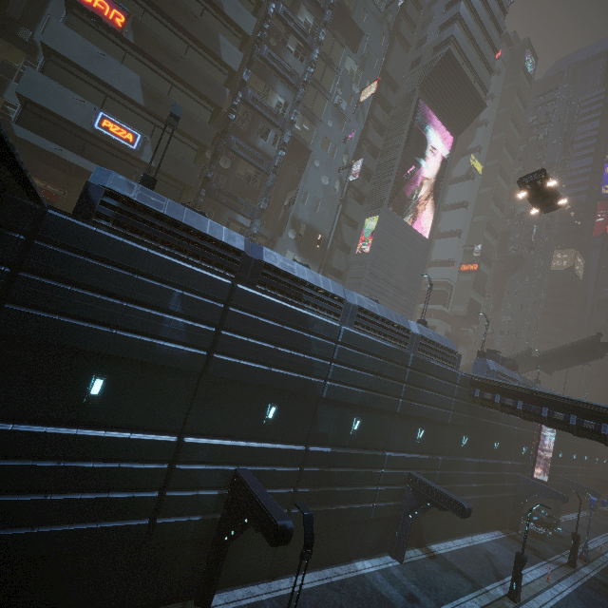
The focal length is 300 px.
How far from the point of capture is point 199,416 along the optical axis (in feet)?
37.9

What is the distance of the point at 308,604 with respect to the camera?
12984 millimetres

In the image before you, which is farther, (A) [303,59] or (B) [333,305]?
(A) [303,59]

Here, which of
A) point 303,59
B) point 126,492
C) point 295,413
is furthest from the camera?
point 303,59

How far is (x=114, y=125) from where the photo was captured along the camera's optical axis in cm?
1723

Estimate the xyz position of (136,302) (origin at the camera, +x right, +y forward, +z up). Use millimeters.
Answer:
(-5589, 10133, 47)

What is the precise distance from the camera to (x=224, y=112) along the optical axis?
24.0 metres

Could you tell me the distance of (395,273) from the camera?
3419 cm

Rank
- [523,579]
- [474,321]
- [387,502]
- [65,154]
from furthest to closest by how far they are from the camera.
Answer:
[474,321]
[523,579]
[387,502]
[65,154]

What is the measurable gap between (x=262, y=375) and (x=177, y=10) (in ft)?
75.0

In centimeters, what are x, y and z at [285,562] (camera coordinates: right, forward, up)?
(-86, 1418, -1207)

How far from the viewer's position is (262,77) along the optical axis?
83.6 ft

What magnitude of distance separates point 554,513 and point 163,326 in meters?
47.4

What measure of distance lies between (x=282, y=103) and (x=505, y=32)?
68200 millimetres

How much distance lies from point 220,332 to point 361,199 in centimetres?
2890

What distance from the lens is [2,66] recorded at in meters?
16.9

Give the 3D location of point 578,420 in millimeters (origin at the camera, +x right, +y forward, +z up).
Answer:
(15749, 17469, -6687)

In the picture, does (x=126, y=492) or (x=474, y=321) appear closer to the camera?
(x=126, y=492)

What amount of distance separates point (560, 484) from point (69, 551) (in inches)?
1843

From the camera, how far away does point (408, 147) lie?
158 feet

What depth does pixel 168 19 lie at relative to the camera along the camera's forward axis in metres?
18.8

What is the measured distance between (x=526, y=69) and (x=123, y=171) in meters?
83.0

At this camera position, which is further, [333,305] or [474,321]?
[474,321]
